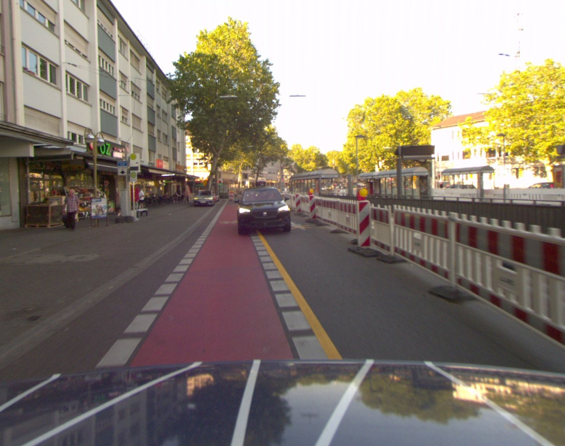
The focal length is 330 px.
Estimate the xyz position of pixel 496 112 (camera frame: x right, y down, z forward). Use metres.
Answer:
(27.32, -14.39, 44.09)

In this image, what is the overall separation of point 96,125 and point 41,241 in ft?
40.9

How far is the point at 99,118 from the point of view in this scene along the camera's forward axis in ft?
66.8

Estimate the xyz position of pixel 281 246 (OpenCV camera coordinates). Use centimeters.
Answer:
(-10, 65, 969)

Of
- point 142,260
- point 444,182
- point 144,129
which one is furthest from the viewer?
point 444,182

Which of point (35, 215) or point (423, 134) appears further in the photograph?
point (423, 134)

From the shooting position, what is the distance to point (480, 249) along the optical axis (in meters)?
3.91

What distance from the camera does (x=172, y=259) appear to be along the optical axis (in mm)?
8299

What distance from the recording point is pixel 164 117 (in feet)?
128

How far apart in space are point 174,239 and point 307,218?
25.2 ft

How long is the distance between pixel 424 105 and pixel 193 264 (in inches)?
3021

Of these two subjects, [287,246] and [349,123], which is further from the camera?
[349,123]

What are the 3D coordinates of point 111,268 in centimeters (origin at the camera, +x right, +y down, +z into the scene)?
(-386, 101, 731)

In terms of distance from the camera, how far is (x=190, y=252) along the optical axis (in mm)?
9278

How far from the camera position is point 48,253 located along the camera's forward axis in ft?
29.0

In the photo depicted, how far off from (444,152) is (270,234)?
201 feet

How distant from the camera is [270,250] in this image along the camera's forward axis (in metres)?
9.11

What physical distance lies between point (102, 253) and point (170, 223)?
791cm

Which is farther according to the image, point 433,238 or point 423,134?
point 423,134

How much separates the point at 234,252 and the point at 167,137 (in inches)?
1439

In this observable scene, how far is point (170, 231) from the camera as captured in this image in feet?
45.3

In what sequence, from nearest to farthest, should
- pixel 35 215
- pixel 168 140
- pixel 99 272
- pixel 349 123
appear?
pixel 99 272
pixel 35 215
pixel 168 140
pixel 349 123

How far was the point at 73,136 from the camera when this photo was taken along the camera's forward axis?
20199mm
